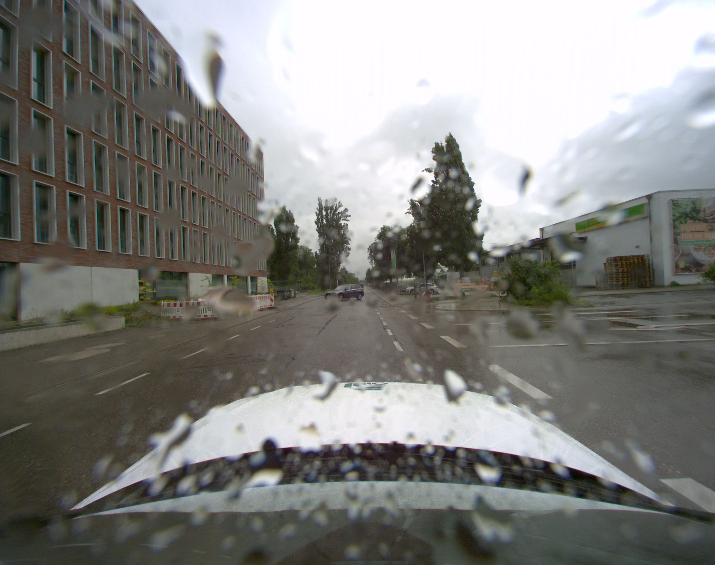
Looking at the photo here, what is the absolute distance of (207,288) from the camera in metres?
22.8

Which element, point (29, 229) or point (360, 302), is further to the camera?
point (360, 302)

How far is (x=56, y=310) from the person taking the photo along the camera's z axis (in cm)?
1328

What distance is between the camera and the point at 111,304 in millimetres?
15229

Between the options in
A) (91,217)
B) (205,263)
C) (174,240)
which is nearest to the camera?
(91,217)

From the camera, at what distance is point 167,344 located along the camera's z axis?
8047 millimetres

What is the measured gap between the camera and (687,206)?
72.7 ft

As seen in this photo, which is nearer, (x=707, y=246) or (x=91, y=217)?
(x=91, y=217)

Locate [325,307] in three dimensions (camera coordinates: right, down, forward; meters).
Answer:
(-2.29, 1.63, 16.59)

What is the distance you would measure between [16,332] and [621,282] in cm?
3568

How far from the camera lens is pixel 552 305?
13767 millimetres

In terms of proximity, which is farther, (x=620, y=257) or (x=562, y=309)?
(x=620, y=257)

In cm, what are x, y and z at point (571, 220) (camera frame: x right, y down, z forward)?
(2490, -718, 3189)

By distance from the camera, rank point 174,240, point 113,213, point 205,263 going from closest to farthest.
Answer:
point 113,213, point 174,240, point 205,263

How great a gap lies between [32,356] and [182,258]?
17.0 m

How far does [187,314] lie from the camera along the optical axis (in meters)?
15.1

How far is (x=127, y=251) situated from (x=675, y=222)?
41554 mm

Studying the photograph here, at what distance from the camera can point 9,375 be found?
5462mm

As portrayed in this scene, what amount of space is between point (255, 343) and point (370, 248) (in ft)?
146

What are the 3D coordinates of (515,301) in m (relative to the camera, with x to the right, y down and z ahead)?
(9.30, 1.21, 16.23)

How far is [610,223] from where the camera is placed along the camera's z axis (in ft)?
88.0

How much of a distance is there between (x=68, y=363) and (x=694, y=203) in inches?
1527

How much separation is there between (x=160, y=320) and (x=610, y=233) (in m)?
38.6
